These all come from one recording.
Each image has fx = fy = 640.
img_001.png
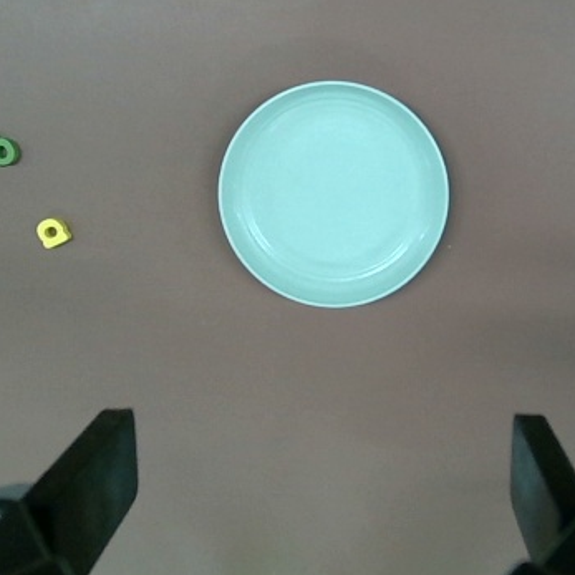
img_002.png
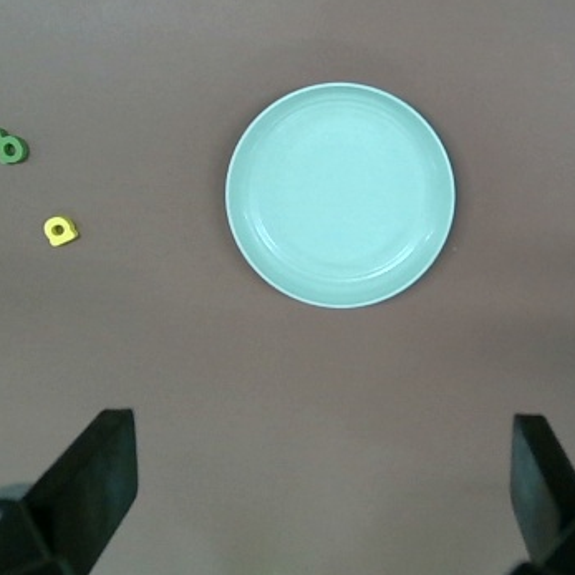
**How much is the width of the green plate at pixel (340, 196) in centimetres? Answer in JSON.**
{"estimate_cm": 20.1}

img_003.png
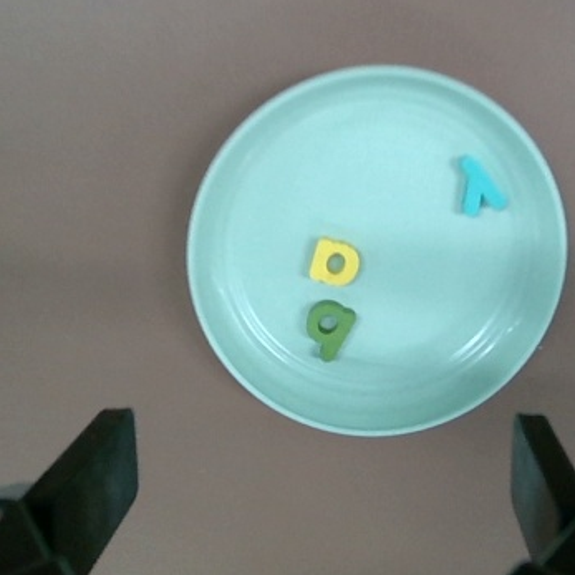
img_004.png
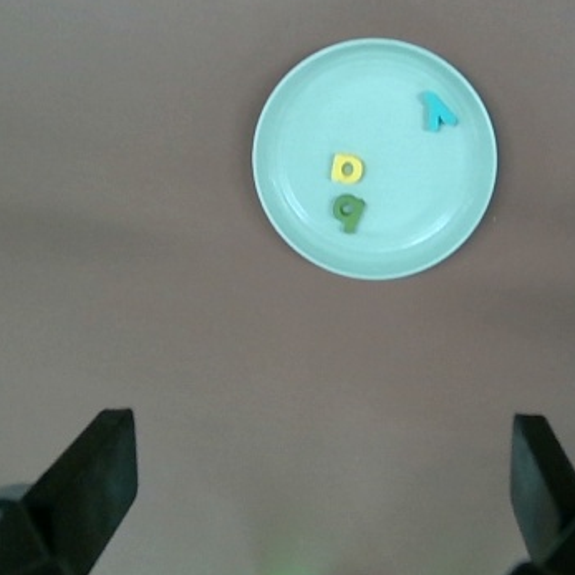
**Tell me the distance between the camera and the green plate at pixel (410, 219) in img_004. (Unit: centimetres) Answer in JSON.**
{"estimate_cm": 55.5}

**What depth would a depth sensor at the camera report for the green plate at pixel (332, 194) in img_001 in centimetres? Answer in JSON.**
{"estimate_cm": 57.6}

